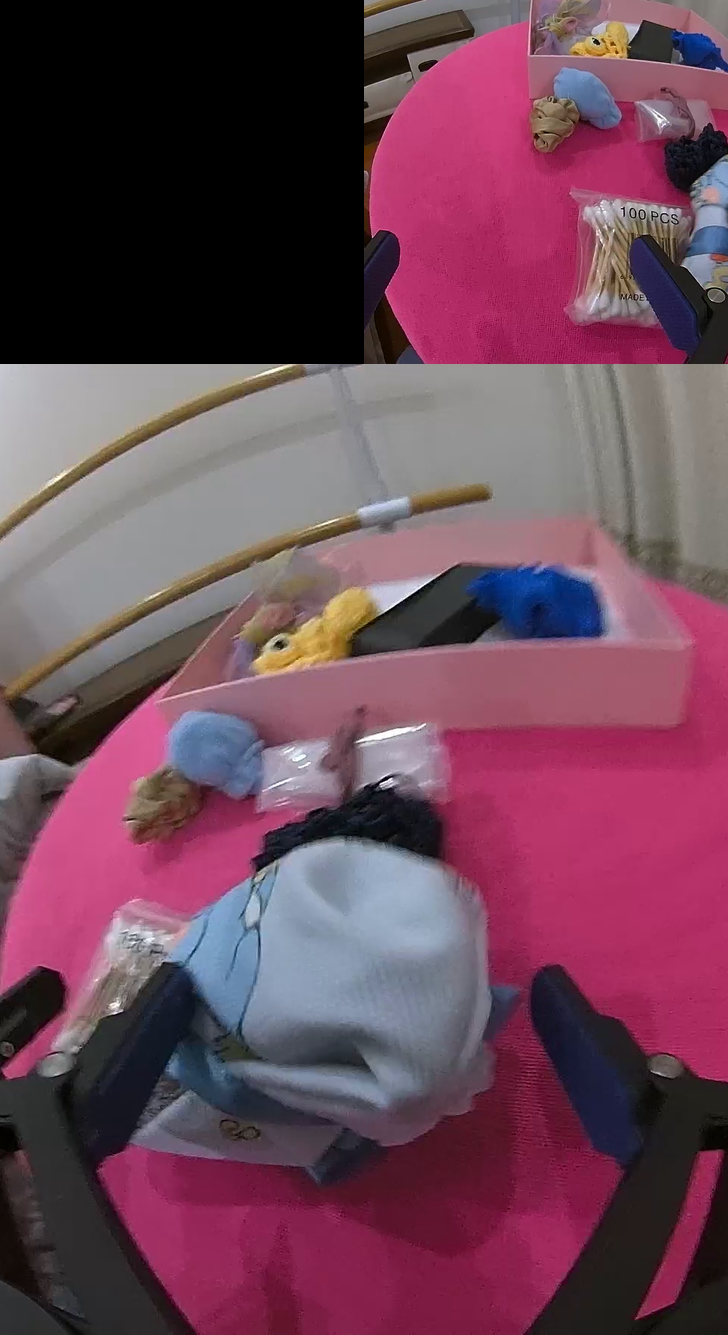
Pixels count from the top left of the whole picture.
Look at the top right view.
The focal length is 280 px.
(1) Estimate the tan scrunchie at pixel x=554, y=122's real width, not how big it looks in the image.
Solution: Approximately 0.03 m
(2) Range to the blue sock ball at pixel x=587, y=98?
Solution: Approximately 0.20 m
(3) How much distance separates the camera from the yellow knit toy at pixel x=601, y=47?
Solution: Approximately 0.26 m
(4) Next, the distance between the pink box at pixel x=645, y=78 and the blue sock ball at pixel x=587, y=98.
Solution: Approximately 0.06 m
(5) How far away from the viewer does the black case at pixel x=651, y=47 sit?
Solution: Approximately 0.28 m
